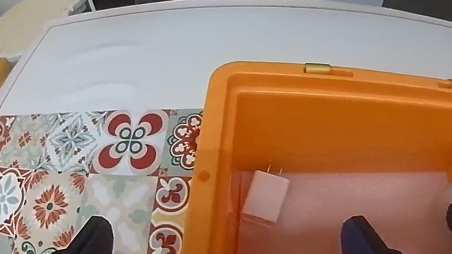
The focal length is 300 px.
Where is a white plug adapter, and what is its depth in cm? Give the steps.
Location: (265, 196)
Edges: (258, 218), (273, 174)
Size in the image = √((273 - 258)² + (218 - 174)²) = 46 px
Physical size ≈ 4.5 cm
Distance = focal length · physical size / size in the image = 300 · 4.5 / 46 = 29.3 cm
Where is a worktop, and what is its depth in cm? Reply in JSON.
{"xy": [134, 61], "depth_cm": 45.4}
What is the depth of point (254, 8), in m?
0.527
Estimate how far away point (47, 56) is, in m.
0.493
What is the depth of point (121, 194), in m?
0.320
